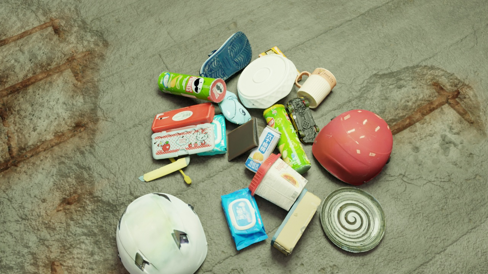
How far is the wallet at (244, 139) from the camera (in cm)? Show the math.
Edge pixels: (255, 118), (229, 161)
True size parallel to the image plane ≈ 14.9 cm
Size in the image = √((255 − 229)² + (161 − 118)²) = 50 px
Focal length ≈ 350 px
Depth = focal length × true size / size in the image = 350 × 14.9 / 50 = 104.3 cm
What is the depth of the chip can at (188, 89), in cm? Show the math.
Edge pixels: (157, 83), (226, 91)
True size parallel to the image plane ≈ 21.3 cm
Size in the image = √((226 − 157)² + (91 − 83)²) = 69 px
Depth = focal length × true size / size in the image = 350 × 21.3 / 69 = 108.0 cm
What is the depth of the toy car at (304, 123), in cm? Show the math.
Edge pixels: (294, 98), (312, 143)
True size parallel to the image plane ≈ 15.1 cm
Size in the image = √((312 − 294)² + (143 − 98)²) = 48 px
Depth = focal length × true size / size in the image = 350 × 15.1 / 48 = 110.1 cm
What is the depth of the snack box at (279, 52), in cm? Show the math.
Edge pixels: (259, 53), (301, 79)
True size parallel to the image plane ≈ 16.7 cm
Size in the image = √((301 − 259)² + (79 − 53)²) = 49 px
Depth = focal length × true size / size in the image = 350 × 16.7 / 49 = 119.3 cm
